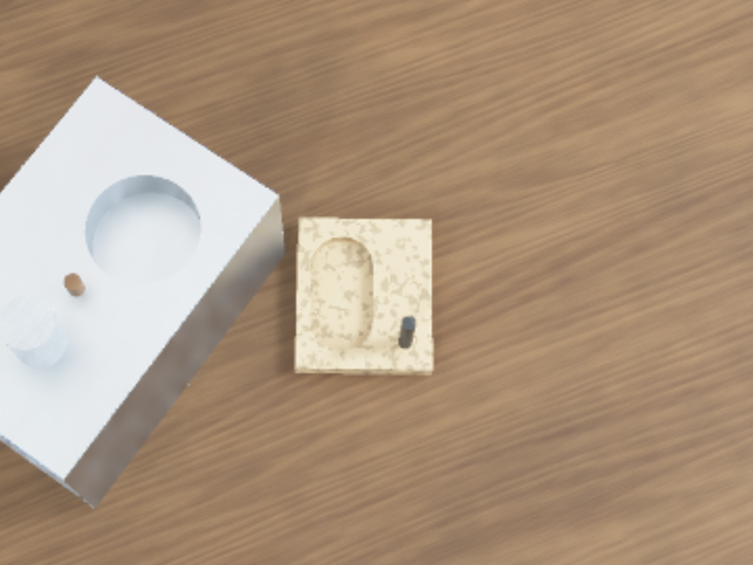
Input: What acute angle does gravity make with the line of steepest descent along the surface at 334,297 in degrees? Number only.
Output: 90
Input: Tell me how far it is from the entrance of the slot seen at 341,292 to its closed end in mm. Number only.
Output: 6
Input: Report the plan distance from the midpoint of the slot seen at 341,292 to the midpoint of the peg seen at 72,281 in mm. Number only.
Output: 103
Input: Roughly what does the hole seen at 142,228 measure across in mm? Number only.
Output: 45
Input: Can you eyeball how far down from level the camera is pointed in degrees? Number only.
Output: 72
